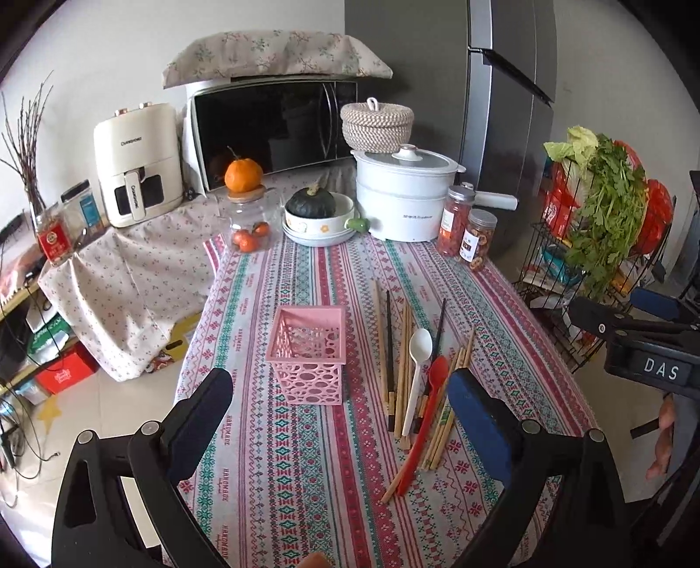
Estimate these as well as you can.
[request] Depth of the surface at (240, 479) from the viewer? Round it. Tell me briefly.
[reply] 0.23 m, roughly.
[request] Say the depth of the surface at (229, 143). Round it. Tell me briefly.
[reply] The depth is 0.52 m.
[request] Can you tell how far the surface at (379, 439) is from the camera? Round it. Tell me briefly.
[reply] 0.27 m from the camera.
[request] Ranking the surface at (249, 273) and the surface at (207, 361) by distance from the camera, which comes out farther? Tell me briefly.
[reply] The surface at (249, 273), I'd say.
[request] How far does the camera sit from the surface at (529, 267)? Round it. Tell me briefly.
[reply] The surface at (529, 267) sits about 0.60 m away.
